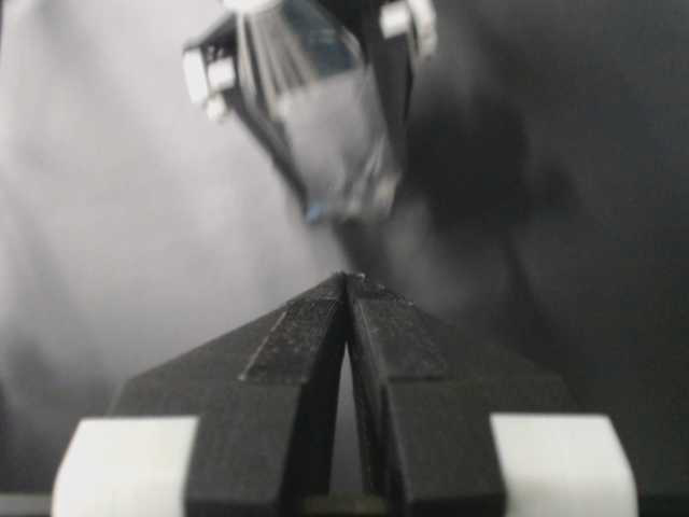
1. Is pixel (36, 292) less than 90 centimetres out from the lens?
Yep
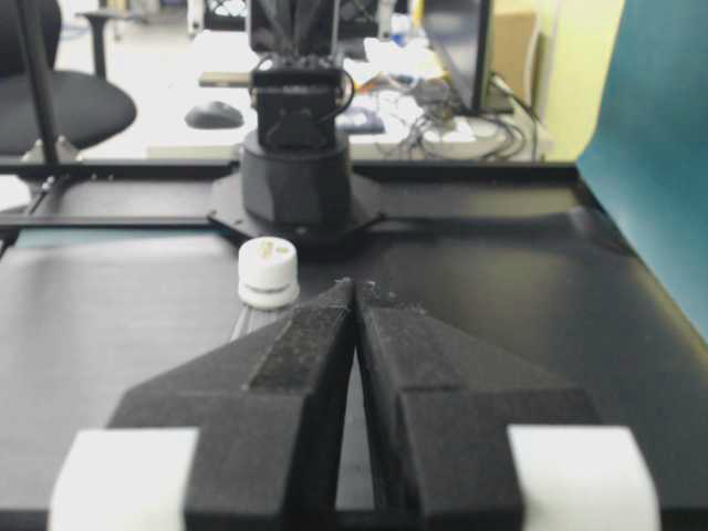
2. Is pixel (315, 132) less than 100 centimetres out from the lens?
Yep
